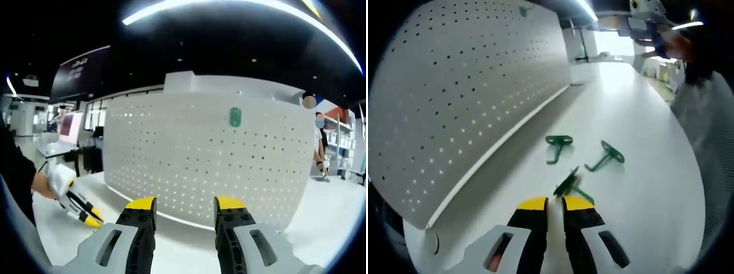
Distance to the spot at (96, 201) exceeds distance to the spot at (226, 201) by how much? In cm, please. ~20.8 centimetres
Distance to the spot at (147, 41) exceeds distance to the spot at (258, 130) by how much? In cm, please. ~156.7 centimetres
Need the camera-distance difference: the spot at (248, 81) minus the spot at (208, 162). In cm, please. ~200.8 centimetres
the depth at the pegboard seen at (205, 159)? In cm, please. ~28.0 centimetres
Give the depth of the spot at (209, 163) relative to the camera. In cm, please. ~27.7 centimetres
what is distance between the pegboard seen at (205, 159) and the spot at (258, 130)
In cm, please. ~14.1 centimetres
